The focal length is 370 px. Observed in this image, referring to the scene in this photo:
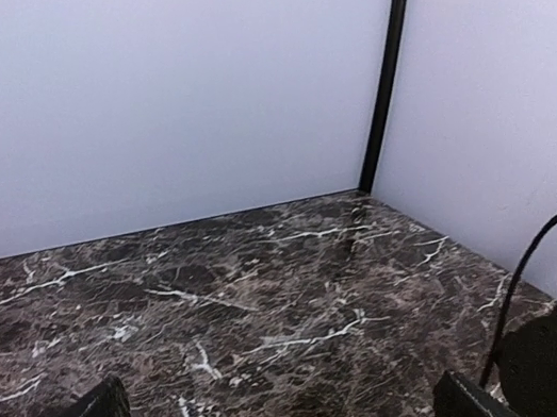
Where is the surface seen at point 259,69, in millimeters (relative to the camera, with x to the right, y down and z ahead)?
(-39, -282, 706)

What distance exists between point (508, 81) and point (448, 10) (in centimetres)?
23.6

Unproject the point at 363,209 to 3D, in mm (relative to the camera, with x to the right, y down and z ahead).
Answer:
(207, 1, 872)

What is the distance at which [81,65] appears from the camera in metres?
0.501

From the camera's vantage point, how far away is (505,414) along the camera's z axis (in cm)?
6.3

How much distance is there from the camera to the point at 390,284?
0.593m

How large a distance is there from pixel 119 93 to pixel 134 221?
25.0 cm

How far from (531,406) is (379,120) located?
0.912 m

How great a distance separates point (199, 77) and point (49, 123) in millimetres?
284

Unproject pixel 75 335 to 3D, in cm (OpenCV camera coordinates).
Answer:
(-25.9, 16.3, 39.7)

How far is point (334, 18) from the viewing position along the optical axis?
760 mm

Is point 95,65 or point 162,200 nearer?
point 95,65

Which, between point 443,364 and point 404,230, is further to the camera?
point 404,230

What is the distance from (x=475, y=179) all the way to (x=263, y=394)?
0.695m

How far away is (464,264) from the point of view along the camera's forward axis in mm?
681

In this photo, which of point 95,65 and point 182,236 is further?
point 182,236

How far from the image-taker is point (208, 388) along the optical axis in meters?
0.367

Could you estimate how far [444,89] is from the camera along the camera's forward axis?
0.807 meters

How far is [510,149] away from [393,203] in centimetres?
38.0

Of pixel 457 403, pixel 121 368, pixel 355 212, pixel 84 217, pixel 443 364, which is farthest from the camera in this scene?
pixel 355 212

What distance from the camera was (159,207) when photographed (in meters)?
0.698

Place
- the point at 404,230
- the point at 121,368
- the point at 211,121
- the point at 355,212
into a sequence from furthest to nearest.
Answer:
the point at 355,212, the point at 404,230, the point at 211,121, the point at 121,368

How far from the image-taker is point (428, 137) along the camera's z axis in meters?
0.874
